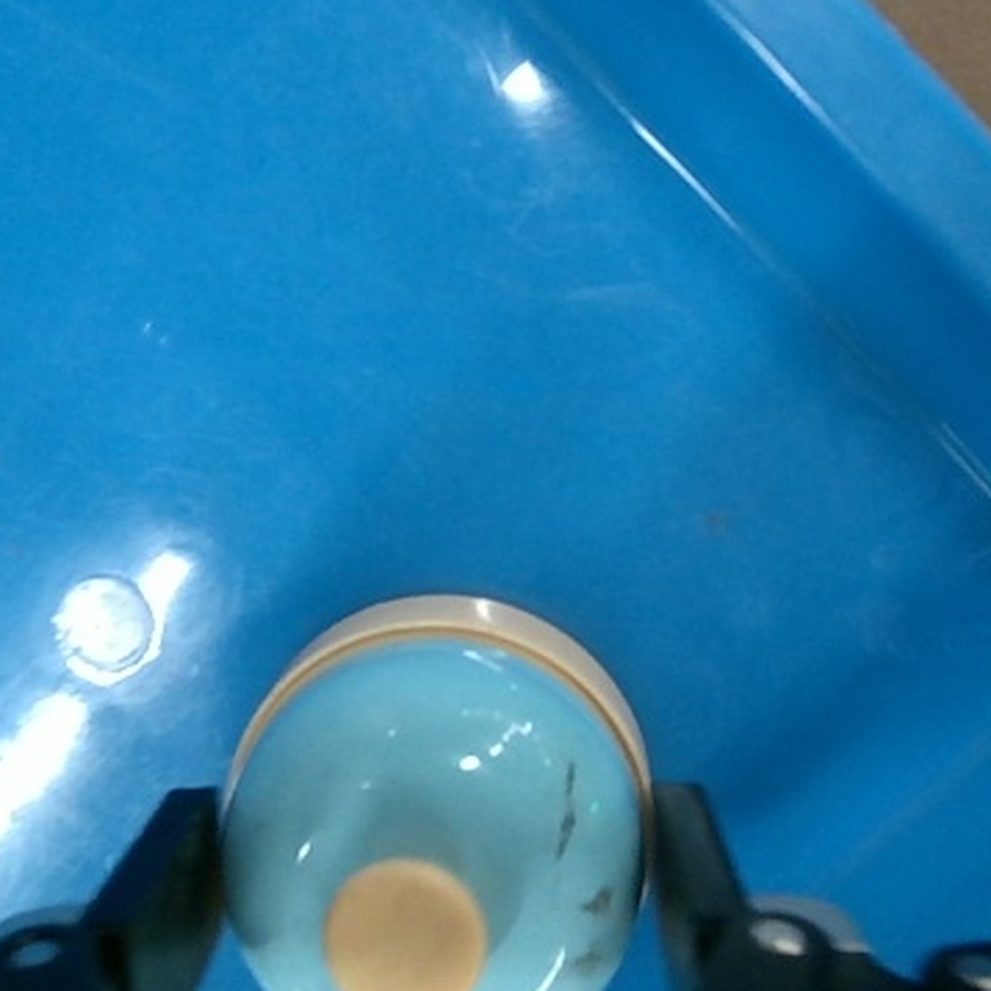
end effector tip to the light-blue bell distance:
1.4 in
